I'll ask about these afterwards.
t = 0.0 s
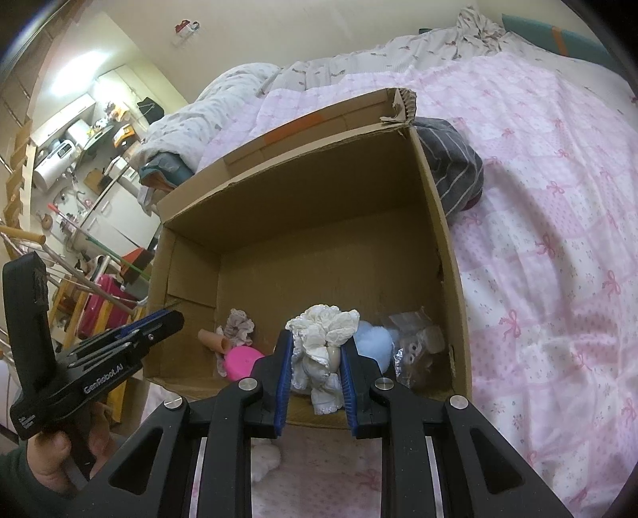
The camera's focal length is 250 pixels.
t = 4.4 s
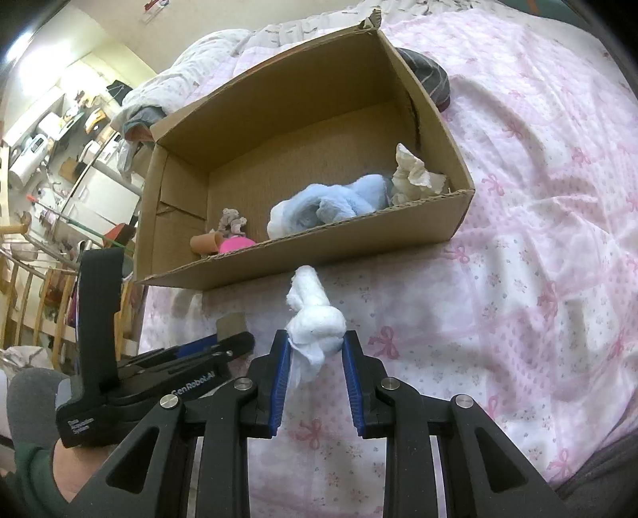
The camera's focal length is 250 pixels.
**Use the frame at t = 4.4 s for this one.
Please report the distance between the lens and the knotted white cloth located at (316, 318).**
Approximately 4.5 inches

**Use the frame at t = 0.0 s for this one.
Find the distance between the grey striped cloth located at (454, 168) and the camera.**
Approximately 7.8 inches

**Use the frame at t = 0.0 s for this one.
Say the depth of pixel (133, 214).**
Approximately 80.7 inches

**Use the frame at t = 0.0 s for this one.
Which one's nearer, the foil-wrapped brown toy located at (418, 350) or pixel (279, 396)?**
Pixel (279, 396)

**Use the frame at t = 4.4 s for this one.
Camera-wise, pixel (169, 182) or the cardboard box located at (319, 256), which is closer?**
The cardboard box located at (319, 256)

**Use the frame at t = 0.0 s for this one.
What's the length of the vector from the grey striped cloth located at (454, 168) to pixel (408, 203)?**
Approximately 2.5 inches

